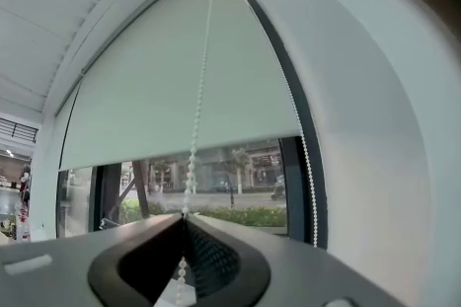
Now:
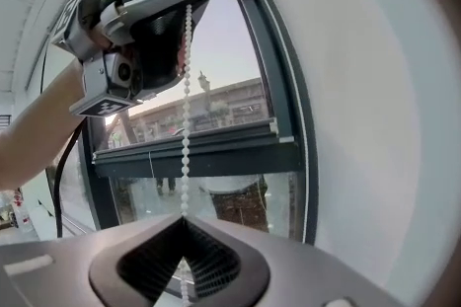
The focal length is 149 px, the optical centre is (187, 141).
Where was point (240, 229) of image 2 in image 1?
on the gripper
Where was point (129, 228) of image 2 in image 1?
on the gripper
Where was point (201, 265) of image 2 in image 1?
on the gripper
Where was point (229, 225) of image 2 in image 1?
on the gripper
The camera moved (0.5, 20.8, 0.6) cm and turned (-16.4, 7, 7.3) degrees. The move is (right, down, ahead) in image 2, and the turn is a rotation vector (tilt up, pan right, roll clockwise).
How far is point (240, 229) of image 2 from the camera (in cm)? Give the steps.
In image 1: it moves with the camera, so can't triangulate
Depth: about 7.9 cm
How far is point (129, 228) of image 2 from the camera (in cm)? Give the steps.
In image 1: it moves with the camera, so can't triangulate
Depth: about 7.9 cm
